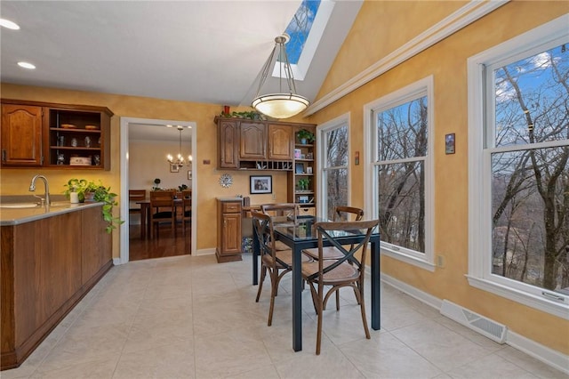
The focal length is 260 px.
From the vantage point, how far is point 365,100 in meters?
3.46

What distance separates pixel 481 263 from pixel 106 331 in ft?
10.4

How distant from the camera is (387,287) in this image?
301cm

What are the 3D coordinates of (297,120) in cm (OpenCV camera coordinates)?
(25, -135, 505)

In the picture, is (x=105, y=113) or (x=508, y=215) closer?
(x=508, y=215)

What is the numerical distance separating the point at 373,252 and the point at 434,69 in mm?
1868

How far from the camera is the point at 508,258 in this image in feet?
6.81

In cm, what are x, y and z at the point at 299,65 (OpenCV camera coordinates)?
(24, -203, 423)

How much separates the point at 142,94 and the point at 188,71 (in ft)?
3.70

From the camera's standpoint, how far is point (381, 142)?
3.39 m

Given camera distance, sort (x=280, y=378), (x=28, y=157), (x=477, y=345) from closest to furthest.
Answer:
(x=280, y=378), (x=477, y=345), (x=28, y=157)

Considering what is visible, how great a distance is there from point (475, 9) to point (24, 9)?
3.84 meters

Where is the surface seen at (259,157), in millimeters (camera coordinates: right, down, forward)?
(-440, -548, 4480)

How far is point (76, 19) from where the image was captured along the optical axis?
2.44 m

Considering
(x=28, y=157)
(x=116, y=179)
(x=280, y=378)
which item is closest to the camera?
(x=280, y=378)

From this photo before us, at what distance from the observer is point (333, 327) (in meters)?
2.17

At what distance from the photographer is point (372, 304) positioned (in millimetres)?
2152

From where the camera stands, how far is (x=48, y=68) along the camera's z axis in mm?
3199

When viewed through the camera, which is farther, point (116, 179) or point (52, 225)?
point (116, 179)

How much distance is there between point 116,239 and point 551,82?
528 cm

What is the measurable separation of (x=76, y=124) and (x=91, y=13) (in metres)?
2.12

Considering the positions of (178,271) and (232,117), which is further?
(232,117)

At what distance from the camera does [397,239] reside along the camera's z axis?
10.3ft
